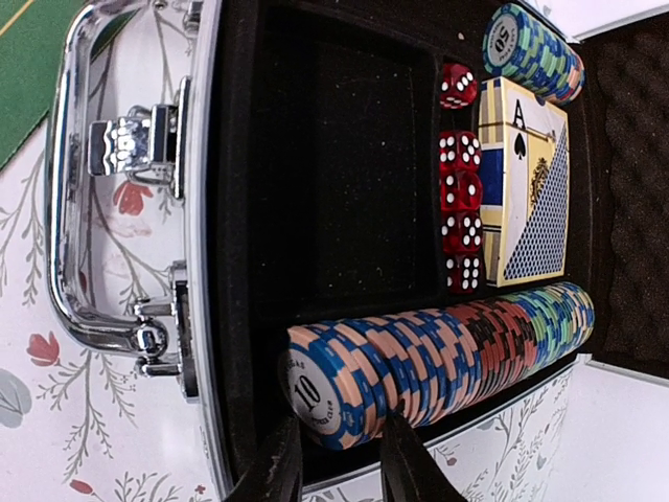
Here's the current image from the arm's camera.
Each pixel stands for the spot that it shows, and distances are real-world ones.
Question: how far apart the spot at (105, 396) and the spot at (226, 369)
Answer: approximately 54 millimetres

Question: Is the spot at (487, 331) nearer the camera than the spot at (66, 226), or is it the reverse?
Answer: the spot at (66, 226)

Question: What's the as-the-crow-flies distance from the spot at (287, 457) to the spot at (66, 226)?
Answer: approximately 87 millimetres

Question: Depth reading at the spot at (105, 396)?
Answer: approximately 89 millimetres

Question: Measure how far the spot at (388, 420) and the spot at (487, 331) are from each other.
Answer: approximately 49 millimetres

